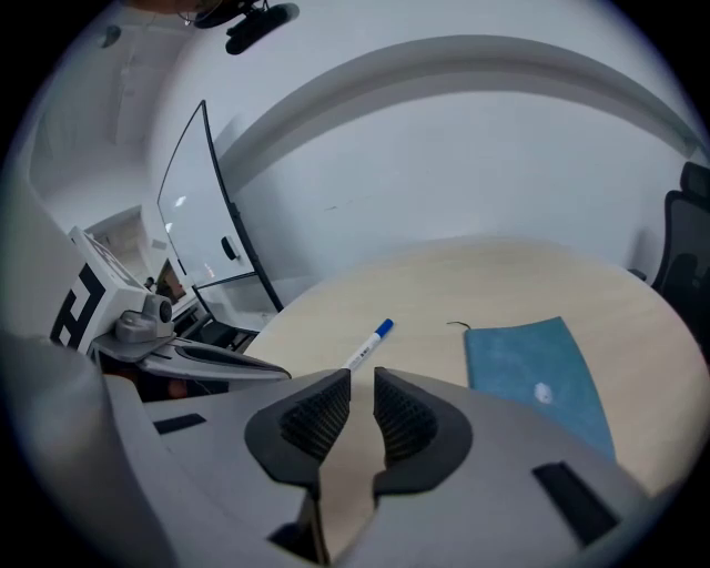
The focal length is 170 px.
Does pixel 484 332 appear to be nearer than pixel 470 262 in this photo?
Yes

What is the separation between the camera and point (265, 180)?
31.58 inches

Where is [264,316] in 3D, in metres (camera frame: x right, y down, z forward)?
(-0.910, 0.307, 1.495)

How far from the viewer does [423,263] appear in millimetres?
502

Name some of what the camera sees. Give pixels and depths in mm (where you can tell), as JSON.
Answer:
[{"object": "marker", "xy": [366, 345], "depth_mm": 259}, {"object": "notebook", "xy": [533, 372]}]

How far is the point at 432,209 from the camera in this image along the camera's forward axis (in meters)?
0.626

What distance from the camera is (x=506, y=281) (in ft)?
0.962

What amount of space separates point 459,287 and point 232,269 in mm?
1012

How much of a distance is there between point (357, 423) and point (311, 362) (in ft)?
0.462

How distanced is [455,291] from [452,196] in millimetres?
474

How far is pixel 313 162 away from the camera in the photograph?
68.1 cm

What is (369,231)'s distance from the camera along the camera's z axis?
768mm

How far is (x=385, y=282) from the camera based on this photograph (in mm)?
464

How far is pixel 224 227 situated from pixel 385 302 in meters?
0.814

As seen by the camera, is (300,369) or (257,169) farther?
(257,169)

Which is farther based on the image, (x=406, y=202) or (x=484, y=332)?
(x=406, y=202)

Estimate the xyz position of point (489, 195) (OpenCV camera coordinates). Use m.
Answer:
(0.520, -0.354, 0.512)

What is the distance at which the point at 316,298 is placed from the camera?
0.498 metres
